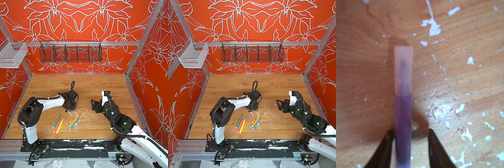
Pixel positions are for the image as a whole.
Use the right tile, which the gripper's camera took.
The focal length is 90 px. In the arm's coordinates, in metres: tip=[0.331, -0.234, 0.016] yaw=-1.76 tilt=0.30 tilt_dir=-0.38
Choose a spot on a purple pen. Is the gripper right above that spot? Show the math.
Purple pen: pixel (403, 123)
Going straight down, the gripper lands at: (407, 135)
Error right in the image ≈ -0.004 m
Error up in the image ≈ 0.017 m
Image right, in the arm's axes = (cos(yaw), sin(yaw)) = (cos(-1.76), sin(-1.76)) = (-0.188, -0.982)
Image up, in the arm's axes = (-sin(yaw), cos(yaw)) = (0.982, -0.188)
Move = error right * image right + error up * image up = -0.004 * (-0.188, -0.982) + 0.017 * (0.982, -0.188) = (0.017, 0.001) m
Goal = tip + move = (0.331, -0.234) + (0.017, 0.001) = (0.348, -0.233) m
Distance to move = sqrt(0.017^2 + 0.001^2) = 0.017 m
Lined up (within 0.02 m)? 0.017 < 0.02, so yes
